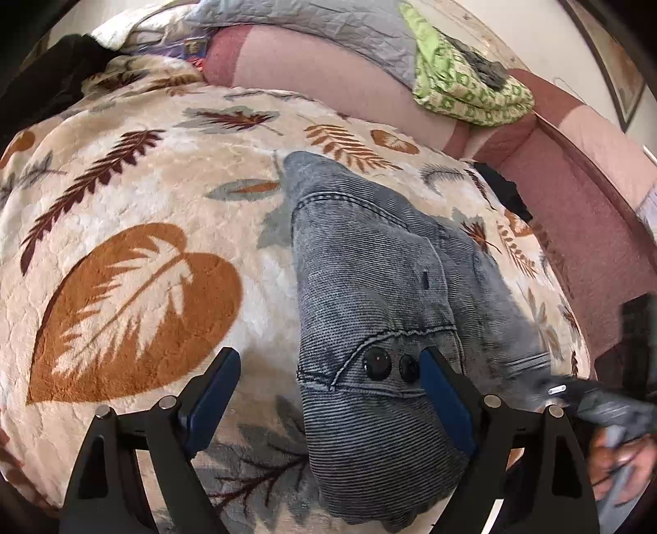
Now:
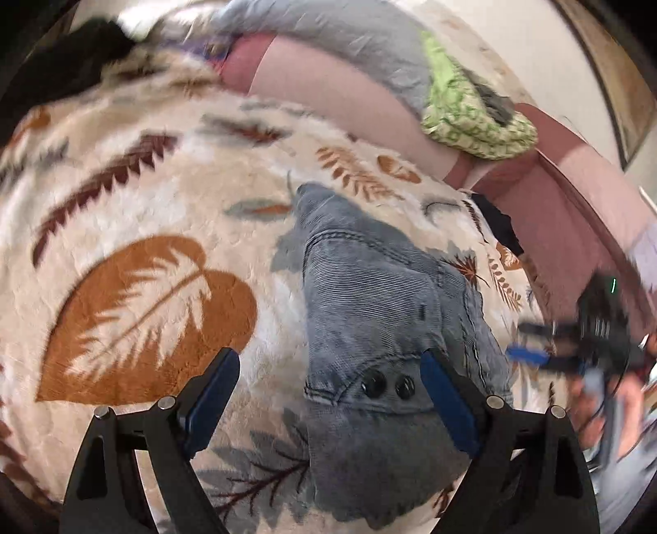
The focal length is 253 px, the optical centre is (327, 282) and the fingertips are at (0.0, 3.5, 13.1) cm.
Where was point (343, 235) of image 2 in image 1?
[332, 197]
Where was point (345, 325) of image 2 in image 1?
[340, 295]
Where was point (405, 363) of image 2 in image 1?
[407, 340]
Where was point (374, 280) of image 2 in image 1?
[369, 244]
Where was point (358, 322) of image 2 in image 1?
[353, 290]
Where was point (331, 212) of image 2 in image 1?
[318, 174]
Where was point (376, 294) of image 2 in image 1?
[372, 260]
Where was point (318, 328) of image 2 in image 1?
[307, 300]
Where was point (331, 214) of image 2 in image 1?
[317, 177]
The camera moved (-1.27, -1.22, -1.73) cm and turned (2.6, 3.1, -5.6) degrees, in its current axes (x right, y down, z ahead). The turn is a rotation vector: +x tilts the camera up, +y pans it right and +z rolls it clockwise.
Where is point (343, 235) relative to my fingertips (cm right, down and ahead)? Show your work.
Match in image 1: (332, 197)
Lens distortion: too large to triangulate
Estimated depth ≈ 16.0 cm
Right of the camera = (x - centre x) · depth / focal length = (343 - 327) · 16.0 / 253 = 1.0 cm
Down from the camera = (y - centre y) · depth / focal length = (235 - 282) · 16.0 / 253 = -3.0 cm
From the fingertips = (right, down, depth) - fingertips = (1.0, -3.0, 16.0) - (0.0, 3.5, 13.1) = (1.0, -6.5, 2.9) cm
Between the fingers? no
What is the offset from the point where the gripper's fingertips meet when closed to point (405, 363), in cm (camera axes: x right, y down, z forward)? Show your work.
Match in image 1: (407, 340)
Lens distortion: too large to triangulate
Estimated depth ≈ 12.3 cm
Right of the camera ≈ 4.1 cm
Down from the camera ≈ 4.3 cm
From the fingertips = (right, down, depth) - fingertips = (4.1, 4.3, 12.3) - (0.0, 3.5, 13.1) = (4.1, 0.8, -0.8) cm
Between the fingers? maybe
